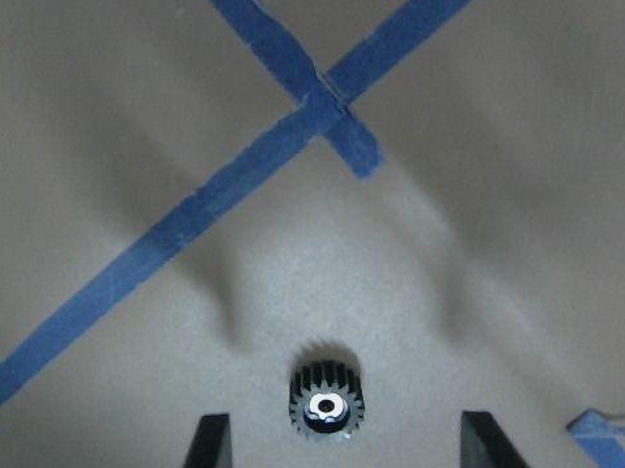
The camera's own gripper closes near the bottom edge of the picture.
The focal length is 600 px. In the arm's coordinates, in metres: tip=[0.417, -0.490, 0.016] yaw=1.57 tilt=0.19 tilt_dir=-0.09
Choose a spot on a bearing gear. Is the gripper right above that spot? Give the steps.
Bearing gear: pixel (328, 403)
Going straight down, the gripper lands at: (342, 413)
Gap right in the picture ≈ -0.004 m
Gap up in the picture ≈ 0.002 m
Picture right, in the arm's axes = (cos(yaw), sin(yaw)) = (cos(1.57), sin(1.57)) = (0.001, 1.000)
Picture up, in the arm's axes = (-sin(yaw), cos(yaw)) = (-1.000, 0.001)
Move = gap right × picture right + gap up × picture up = -0.004 × (0.001, 1.000) + 0.002 × (-1.000, 0.001) = (-0.002, -0.004) m
Goal = tip + move = (0.417, -0.490) + (-0.002, -0.004) = (0.415, -0.494) m
Length of the move = √((-0.002)² + (-0.004)²) = 0.004 m
Lined up (within 0.02 m)? 0.004 < 0.02, so yes
